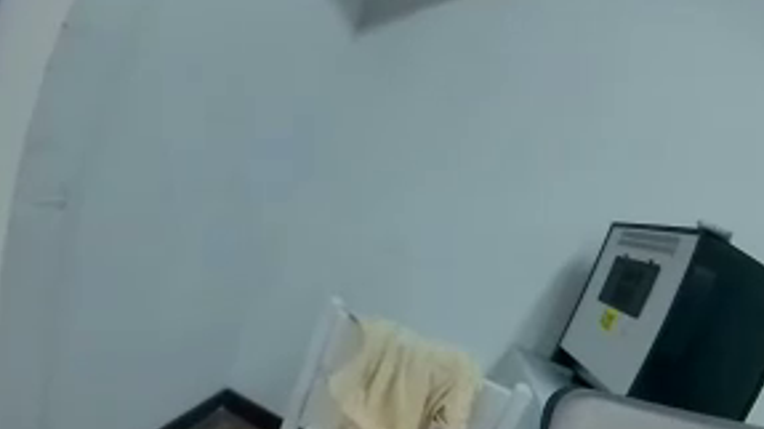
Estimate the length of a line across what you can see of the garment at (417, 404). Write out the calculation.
True size: about 20.6 cm
Endpoints: (332, 393), (469, 411)
Size in the image = sqrt((469 - 332)^2 + (411 - 393)^2) = 138 px
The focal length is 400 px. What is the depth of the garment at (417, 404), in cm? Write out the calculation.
Distance from the camera = focal length * true size / size in the image = 400 * 20.6 / 138 = 59.7 cm
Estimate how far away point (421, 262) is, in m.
1.37
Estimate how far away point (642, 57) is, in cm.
113.5
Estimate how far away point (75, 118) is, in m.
0.53
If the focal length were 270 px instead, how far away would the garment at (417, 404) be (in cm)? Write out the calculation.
Distance from the camera = focal length * true size / size in the image = 270 * 20.6 / 138 = 40.3 cm
